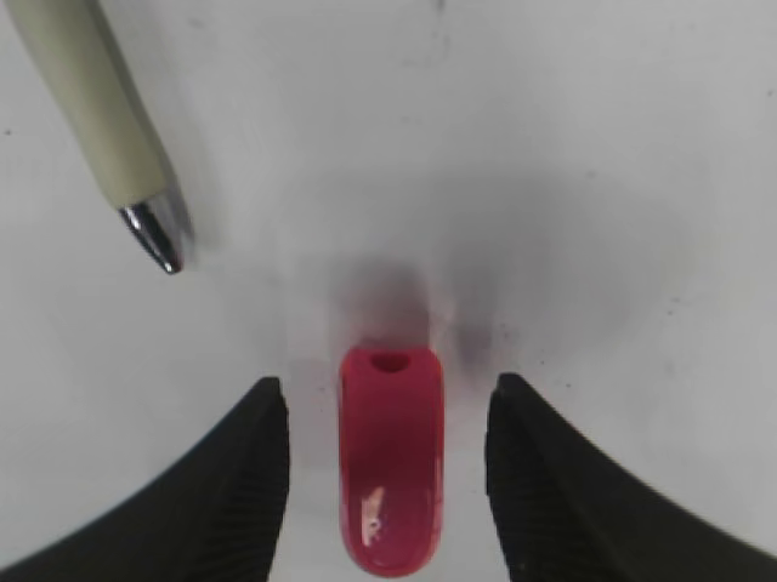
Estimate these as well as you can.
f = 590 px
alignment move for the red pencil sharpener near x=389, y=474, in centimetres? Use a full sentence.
Aligning the claw with the red pencil sharpener near x=389, y=474 in the tool frame takes 0.0 centimetres right and 0.5 centimetres down.

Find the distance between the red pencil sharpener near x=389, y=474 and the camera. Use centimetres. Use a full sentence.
The camera sees the red pencil sharpener near x=389, y=474 at a depth of 10.8 centimetres.

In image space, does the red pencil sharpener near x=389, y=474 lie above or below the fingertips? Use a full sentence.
In the image, the red pencil sharpener near x=389, y=474 is below the fingertips.

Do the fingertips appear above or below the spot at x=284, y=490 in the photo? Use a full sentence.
The fingertips appear above the spot at x=284, y=490 in the photo.

